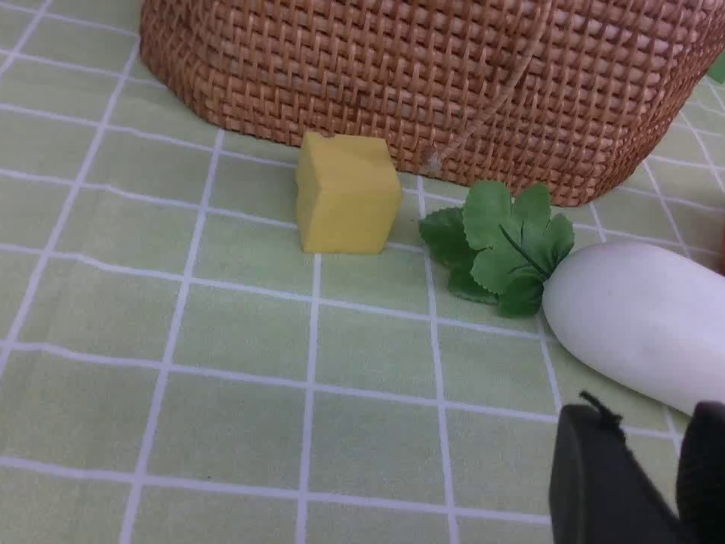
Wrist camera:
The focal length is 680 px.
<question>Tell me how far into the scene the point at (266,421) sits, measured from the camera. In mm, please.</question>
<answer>approximately 227 mm</answer>
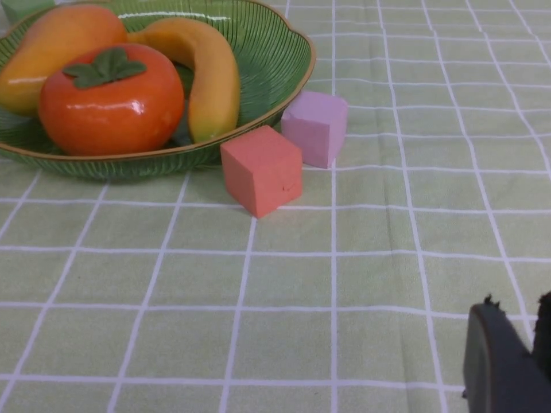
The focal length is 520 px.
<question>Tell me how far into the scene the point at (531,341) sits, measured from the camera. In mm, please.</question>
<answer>approximately 242 mm</answer>
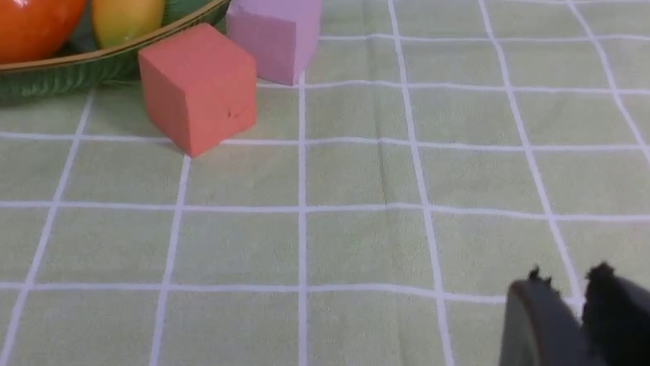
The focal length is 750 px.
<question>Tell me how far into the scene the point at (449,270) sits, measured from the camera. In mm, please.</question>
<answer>approximately 276 mm</answer>
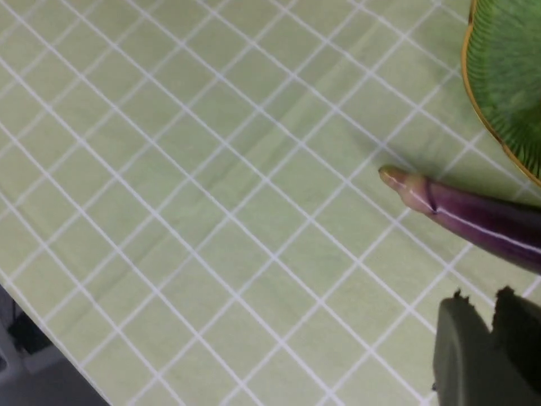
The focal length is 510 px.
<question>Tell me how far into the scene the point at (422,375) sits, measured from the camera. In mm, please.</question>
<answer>approximately 342 mm</answer>
